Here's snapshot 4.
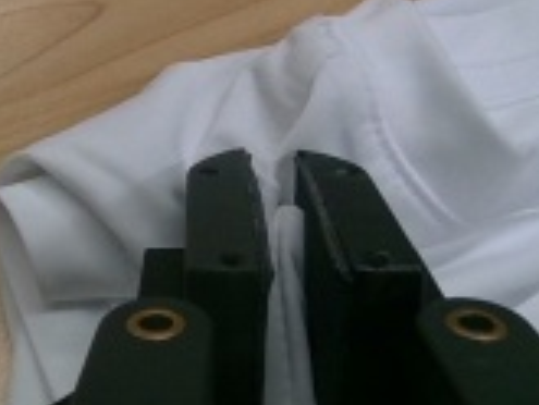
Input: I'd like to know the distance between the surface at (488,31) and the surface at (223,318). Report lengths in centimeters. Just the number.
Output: 10.9
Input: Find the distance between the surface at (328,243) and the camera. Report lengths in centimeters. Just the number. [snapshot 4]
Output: 8.3
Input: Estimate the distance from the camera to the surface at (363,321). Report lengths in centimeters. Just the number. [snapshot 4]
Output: 7.8
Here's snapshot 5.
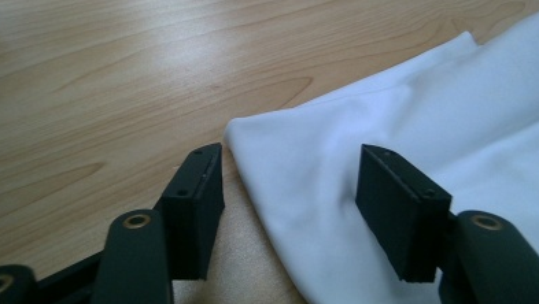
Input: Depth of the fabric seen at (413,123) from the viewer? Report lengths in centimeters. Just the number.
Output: 11.5
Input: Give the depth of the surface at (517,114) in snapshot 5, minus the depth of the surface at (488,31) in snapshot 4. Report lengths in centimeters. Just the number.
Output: -3.5
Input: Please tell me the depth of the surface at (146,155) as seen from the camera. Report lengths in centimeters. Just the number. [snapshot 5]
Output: 11.6
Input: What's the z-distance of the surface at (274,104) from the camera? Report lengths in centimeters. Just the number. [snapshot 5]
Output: 13.4
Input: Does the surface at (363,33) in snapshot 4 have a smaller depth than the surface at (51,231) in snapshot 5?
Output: no
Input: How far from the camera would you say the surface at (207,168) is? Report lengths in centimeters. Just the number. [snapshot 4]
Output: 9.7
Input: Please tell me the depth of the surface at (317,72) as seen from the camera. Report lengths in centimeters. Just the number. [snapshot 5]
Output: 14.6
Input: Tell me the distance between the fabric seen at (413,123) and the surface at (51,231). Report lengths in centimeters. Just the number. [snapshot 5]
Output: 13.5
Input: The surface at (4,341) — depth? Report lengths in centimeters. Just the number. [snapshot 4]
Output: 10.0
